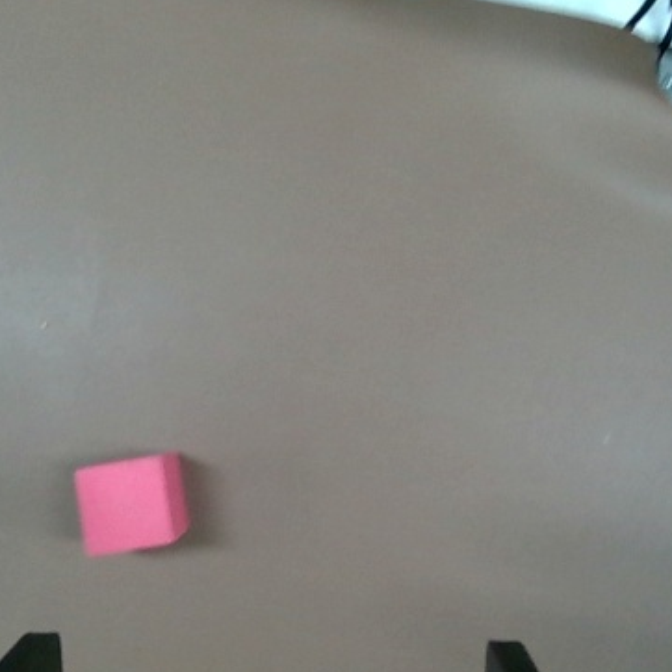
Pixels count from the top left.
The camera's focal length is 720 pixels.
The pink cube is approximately 7.2cm in width.
